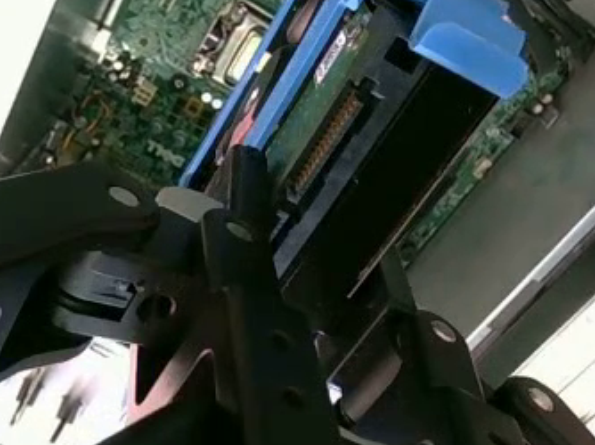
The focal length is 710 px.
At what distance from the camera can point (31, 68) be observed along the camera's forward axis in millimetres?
297

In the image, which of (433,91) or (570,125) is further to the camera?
(570,125)

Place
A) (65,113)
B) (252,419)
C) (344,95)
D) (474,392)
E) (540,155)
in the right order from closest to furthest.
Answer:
(252,419)
(474,392)
(344,95)
(540,155)
(65,113)

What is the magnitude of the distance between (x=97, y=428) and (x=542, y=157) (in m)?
0.42

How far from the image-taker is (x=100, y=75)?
0.43 m

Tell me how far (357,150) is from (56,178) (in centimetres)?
5.4

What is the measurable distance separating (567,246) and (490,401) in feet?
0.69

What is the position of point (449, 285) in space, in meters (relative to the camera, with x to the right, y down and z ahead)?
(0.090, 0.038, 0.427)

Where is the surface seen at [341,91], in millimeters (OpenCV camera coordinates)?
(8, -24, 135)

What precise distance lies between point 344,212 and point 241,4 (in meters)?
0.30

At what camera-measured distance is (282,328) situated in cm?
9.4

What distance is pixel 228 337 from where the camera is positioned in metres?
0.09

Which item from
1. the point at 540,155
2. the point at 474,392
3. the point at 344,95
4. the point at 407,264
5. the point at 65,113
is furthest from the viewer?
the point at 407,264

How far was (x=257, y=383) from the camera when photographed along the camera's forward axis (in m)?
0.08

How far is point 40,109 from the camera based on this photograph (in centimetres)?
37.0

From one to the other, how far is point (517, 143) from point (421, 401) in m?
0.36

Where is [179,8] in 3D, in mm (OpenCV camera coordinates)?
(-70, -125, 415)

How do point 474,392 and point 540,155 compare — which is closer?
point 474,392

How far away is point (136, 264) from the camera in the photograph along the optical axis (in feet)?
0.34

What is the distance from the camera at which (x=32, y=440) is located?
1.991ft

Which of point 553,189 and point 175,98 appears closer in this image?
point 553,189

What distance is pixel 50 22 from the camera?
0.945 feet
